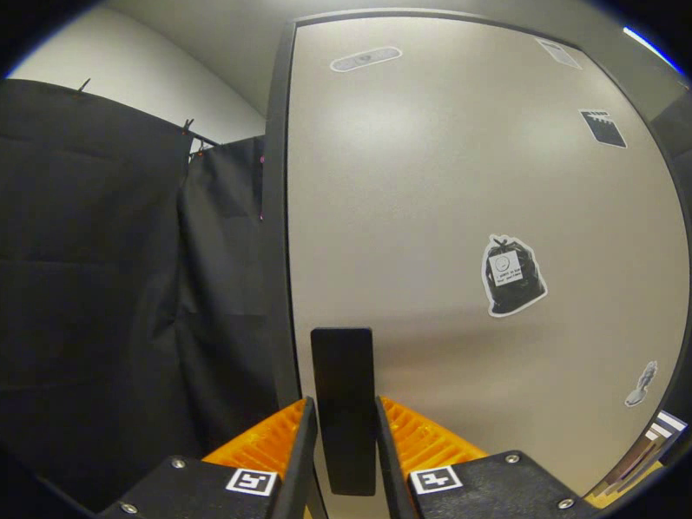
If you stretched a string from the surface at (133, 292) straight to the pale grey cabinet door at (480, 215), how long would it be (centimeters)? No need to be exact.
=> 107cm
depth check: the surface at (207, 292) beyond the pale grey cabinet door at (480, 215)?
=> yes
How much larger is the depth of the surface at (187, 279) than that of the surface at (366, 226) (centimeters)? No need to be exact.
=> 82cm
What's the camera depth reading for the surface at (346, 242) (centimeters)? No need to be exact.
=> 17cm
What depth would a depth sensor at the camera report for the surface at (589, 312) (centimeters)? No need to be exact.
=> 14cm
